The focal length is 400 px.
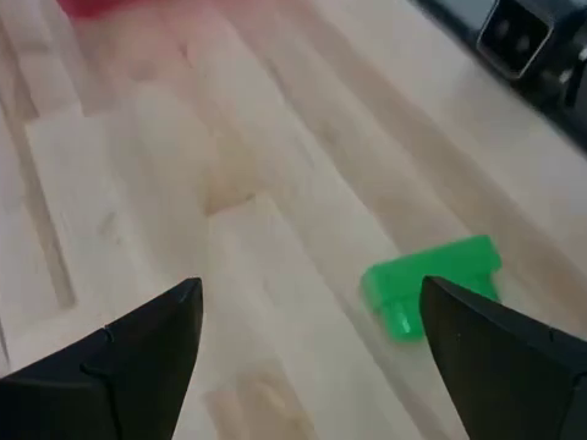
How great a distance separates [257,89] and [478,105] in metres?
0.155

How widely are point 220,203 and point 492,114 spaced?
0.632ft

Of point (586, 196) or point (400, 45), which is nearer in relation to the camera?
point (586, 196)

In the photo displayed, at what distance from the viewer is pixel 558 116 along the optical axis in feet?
0.880

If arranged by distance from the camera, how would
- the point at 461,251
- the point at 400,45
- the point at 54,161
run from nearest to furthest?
the point at 461,251
the point at 54,161
the point at 400,45

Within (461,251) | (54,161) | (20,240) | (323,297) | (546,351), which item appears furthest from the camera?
(54,161)

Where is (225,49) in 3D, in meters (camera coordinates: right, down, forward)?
(-0.053, -0.134, 0.310)

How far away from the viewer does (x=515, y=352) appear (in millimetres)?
71

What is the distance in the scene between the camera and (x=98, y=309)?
219 mm

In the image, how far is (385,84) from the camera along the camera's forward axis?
0.288 metres

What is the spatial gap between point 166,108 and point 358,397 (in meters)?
0.228

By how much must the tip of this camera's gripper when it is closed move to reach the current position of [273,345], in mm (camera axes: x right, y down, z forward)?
(-17, 46, 99)

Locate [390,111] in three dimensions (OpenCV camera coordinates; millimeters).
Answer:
(67, -75, 277)

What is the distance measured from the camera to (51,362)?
6.0 centimetres

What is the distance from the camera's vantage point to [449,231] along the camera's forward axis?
0.235 meters

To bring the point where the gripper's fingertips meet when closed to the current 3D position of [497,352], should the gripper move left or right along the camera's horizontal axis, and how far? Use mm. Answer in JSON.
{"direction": "right", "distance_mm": 33}

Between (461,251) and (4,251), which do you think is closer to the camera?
(461,251)

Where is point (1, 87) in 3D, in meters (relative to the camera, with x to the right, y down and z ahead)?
(-0.228, -0.104, 0.299)

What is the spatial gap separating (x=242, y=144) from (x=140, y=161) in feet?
0.231

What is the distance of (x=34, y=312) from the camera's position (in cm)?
21.9

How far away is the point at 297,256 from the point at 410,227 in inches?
2.71

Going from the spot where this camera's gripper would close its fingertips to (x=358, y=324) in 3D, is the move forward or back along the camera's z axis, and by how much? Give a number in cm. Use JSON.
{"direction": "forward", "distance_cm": 10.3}

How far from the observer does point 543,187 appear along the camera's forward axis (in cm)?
24.6

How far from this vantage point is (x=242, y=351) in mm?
207

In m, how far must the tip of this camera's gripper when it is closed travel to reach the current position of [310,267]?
0.118

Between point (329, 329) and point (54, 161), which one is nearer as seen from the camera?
point (329, 329)

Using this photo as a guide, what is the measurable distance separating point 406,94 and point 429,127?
0.106ft
